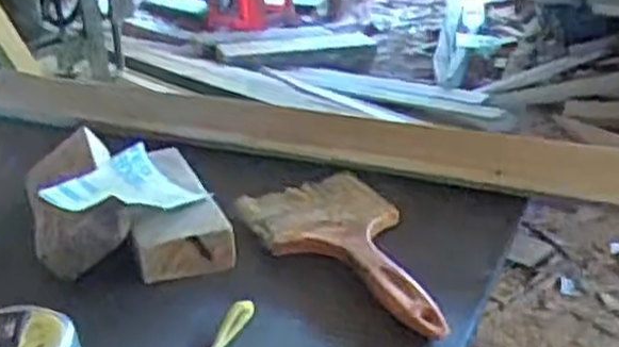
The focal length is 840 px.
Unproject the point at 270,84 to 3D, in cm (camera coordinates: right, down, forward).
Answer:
(-12.8, -28.8, 270.2)

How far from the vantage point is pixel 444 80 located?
2859mm

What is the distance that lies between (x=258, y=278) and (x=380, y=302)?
0.079 meters

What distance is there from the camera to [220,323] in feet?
1.500

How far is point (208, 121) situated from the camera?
26.51 inches

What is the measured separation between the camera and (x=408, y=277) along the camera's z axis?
0.468m

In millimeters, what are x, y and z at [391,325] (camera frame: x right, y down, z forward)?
(43, 80, 443)

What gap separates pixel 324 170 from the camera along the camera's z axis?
63.0cm

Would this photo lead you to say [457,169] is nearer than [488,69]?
Yes

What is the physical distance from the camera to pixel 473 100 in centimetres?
266.8

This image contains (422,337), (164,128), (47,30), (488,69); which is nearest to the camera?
(422,337)

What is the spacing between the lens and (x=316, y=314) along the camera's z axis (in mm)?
464

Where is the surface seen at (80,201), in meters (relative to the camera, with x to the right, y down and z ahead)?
(-0.130, 0.016, 0.470)

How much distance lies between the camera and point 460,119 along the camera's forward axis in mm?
2350

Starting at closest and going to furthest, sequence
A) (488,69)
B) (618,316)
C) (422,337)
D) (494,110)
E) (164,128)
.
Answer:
(422,337) < (164,128) < (618,316) < (494,110) < (488,69)

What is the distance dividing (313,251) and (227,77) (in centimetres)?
229.2

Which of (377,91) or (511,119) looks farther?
(377,91)

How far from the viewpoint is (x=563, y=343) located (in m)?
1.699

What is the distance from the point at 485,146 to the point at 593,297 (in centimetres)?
136.4

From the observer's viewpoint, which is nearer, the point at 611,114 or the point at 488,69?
the point at 611,114

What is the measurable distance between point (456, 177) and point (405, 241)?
76mm

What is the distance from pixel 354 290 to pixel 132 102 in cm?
32.1

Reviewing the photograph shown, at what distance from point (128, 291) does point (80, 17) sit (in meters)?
2.113
